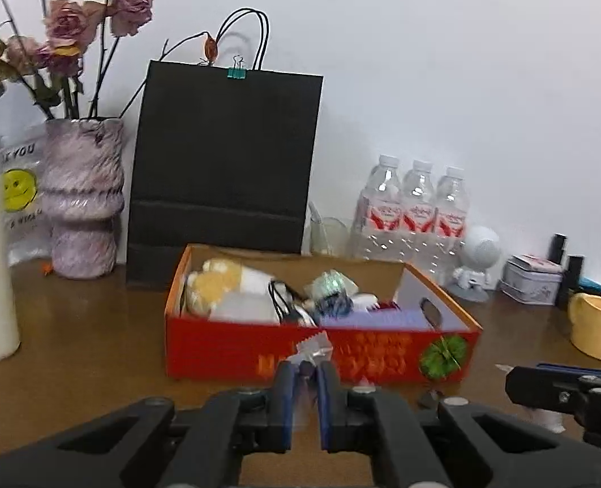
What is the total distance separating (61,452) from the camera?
6.2cm

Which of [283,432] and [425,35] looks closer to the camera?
[283,432]

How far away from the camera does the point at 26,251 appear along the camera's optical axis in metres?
0.62

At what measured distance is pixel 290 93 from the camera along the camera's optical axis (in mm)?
560

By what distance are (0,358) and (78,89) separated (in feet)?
1.16

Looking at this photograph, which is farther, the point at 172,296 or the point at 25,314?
the point at 25,314

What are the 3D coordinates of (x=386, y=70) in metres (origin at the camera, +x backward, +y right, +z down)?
(-0.667, 0.144, -0.297)

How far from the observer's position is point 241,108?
0.56 metres

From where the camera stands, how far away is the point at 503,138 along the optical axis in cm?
72.5

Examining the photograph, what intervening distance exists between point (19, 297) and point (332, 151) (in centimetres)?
54.0

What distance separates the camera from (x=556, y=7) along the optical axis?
0.65m

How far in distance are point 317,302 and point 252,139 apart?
24.0 cm

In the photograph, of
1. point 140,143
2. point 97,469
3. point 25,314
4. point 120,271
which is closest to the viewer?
point 97,469

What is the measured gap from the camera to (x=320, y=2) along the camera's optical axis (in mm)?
620

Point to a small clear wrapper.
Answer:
[316, 345]

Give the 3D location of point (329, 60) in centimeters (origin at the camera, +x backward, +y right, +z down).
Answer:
(-65.2, 4.6, -30.4)

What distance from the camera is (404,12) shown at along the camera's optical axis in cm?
63.9

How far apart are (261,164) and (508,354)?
1.434ft
